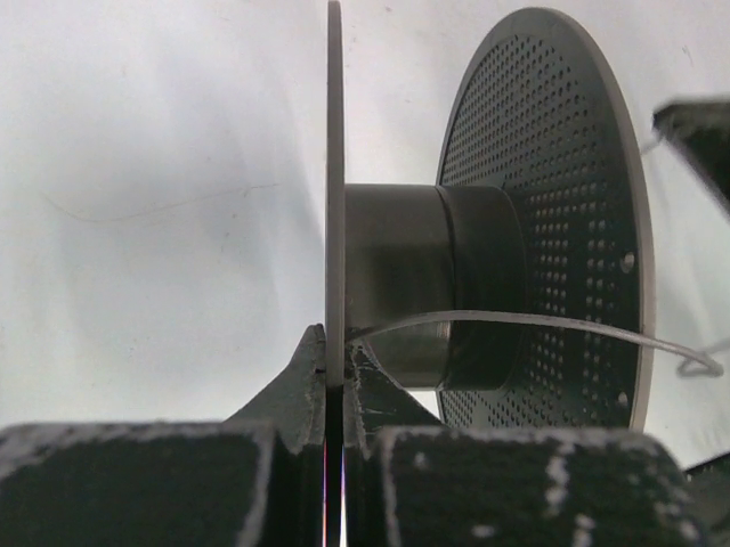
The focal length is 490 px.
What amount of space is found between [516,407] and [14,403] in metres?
0.310

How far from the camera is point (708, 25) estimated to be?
0.550m

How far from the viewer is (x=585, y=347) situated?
0.123 meters

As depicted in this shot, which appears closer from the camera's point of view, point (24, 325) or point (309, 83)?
point (24, 325)

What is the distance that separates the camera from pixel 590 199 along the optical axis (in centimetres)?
11.9

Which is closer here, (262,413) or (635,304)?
(262,413)

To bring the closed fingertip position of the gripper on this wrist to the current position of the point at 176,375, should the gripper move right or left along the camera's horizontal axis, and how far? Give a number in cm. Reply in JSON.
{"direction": "left", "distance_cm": 12.2}

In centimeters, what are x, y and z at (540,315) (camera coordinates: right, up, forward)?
(4.9, -1.2, 14.1)

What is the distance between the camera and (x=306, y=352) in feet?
0.379

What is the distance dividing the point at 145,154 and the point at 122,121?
30 millimetres

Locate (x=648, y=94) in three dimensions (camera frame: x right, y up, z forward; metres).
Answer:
(0.287, 0.182, 0.506)

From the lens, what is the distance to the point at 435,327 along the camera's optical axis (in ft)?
0.517

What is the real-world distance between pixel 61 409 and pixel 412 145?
1.073 ft

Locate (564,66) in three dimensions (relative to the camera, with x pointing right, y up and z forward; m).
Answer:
(0.053, 0.055, 0.131)

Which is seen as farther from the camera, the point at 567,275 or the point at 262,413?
the point at 567,275

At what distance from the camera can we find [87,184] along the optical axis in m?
0.335

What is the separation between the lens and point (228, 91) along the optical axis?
0.377 m

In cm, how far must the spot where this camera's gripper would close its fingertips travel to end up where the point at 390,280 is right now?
2.4

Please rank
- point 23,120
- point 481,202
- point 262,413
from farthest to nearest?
point 23,120 > point 481,202 > point 262,413

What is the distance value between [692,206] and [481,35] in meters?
0.270

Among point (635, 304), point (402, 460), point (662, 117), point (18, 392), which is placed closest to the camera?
point (402, 460)

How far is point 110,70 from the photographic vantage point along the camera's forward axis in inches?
13.86

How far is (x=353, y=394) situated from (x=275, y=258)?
28.6 centimetres

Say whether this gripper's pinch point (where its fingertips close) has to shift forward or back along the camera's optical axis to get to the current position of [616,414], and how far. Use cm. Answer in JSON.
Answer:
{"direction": "back", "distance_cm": 3.8}

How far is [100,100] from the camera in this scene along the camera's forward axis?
347 mm

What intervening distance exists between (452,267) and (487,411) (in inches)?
2.31

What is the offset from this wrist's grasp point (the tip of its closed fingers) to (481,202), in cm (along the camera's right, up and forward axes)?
(4.7, 4.3, 1.7)
